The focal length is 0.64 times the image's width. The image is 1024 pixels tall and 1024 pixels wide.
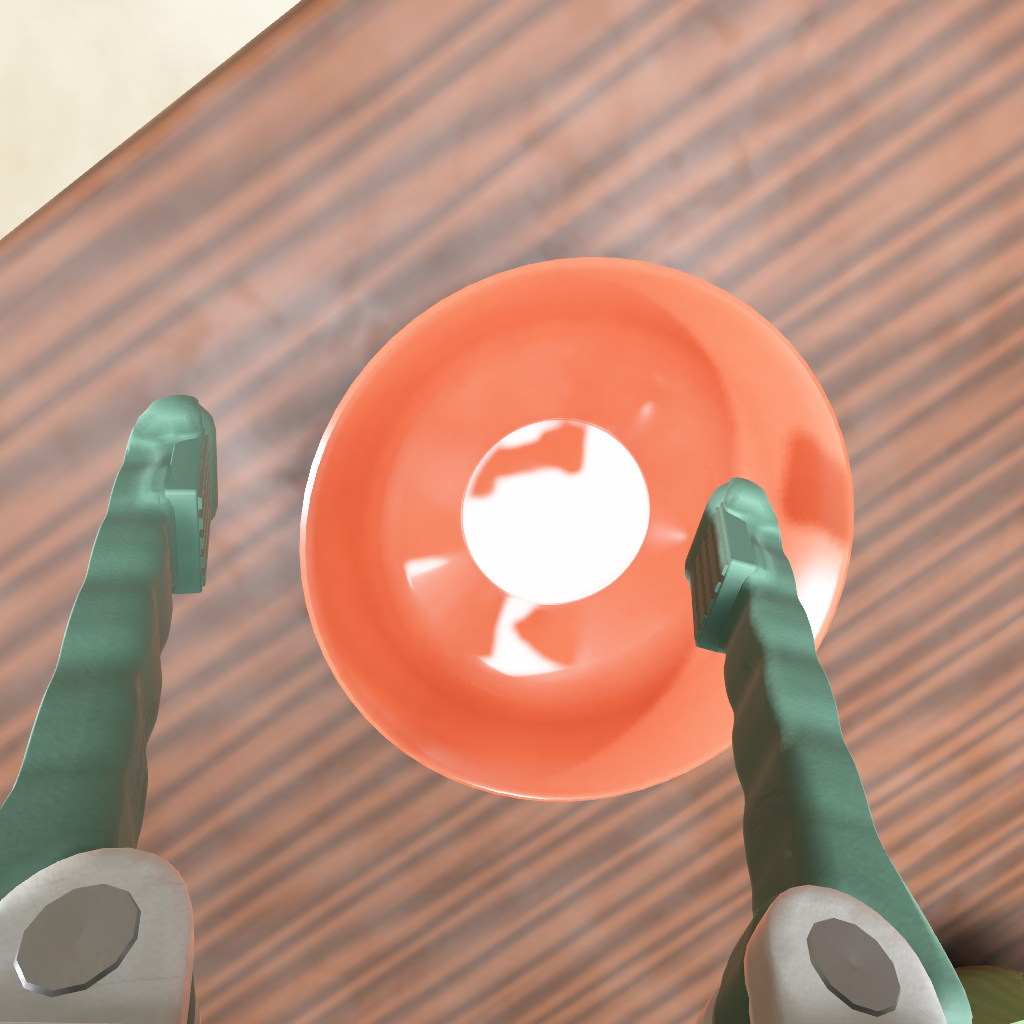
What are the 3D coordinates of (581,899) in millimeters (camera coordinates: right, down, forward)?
(34, 191, 329)

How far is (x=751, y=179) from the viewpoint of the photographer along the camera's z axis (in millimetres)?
259

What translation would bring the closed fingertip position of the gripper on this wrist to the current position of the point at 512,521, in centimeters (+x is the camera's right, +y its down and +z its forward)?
(1.1, 0.9, 9.6)

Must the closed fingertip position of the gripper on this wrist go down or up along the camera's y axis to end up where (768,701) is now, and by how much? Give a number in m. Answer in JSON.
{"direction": "down", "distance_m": 0.038}

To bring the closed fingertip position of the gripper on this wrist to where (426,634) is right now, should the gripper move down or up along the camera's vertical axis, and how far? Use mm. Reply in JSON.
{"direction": "down", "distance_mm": 53}

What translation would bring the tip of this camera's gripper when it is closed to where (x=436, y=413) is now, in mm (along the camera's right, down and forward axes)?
(-17, -31, 70)

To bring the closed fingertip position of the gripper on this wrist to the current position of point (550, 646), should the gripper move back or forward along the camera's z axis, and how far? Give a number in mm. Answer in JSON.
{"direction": "forward", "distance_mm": 102}

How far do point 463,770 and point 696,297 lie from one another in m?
0.175

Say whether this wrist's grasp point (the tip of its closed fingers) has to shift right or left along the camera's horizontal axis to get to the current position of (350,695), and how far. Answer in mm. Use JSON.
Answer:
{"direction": "left", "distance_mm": 41}

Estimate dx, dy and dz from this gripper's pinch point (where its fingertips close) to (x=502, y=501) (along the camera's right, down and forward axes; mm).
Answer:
(7, 1, 93)

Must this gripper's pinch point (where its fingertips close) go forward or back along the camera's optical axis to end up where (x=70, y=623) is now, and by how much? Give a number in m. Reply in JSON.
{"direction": "back", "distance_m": 0.081}

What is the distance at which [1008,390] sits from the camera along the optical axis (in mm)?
294

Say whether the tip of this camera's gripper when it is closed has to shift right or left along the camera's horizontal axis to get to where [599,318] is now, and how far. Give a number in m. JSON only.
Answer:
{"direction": "right", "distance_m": 0.042}

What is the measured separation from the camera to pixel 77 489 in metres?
0.255

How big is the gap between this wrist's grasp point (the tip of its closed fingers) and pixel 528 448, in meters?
0.093

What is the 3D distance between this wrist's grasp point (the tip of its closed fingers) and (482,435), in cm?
8.6

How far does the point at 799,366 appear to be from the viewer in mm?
211

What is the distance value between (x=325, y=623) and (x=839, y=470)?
0.577 ft

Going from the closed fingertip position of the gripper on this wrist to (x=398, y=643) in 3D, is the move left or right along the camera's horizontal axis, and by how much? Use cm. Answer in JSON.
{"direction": "left", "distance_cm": 3.1}

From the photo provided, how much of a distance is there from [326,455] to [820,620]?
6.96 inches
